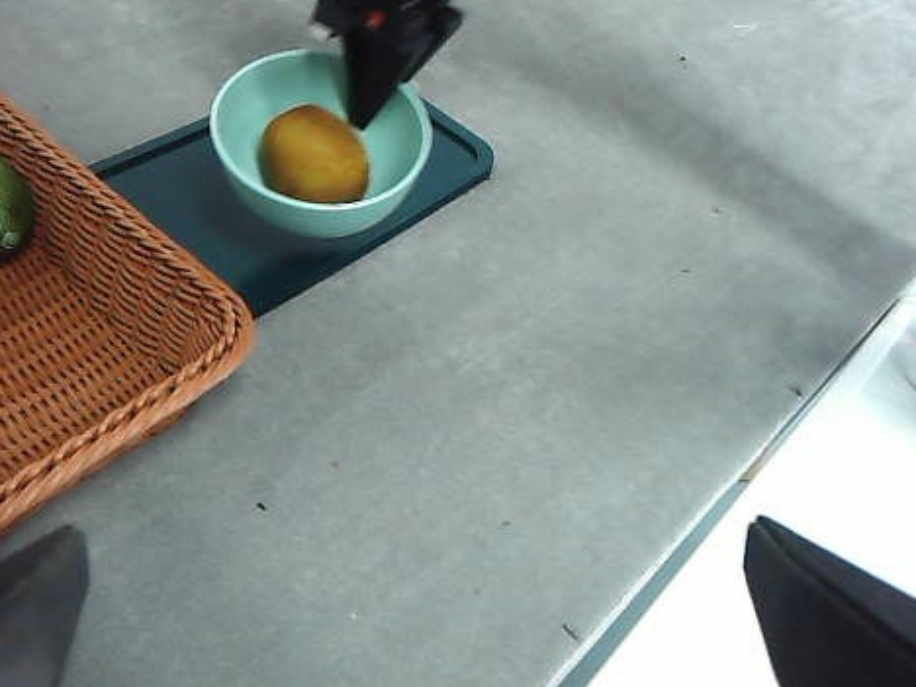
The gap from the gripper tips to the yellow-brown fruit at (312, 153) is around 436 millimetres.
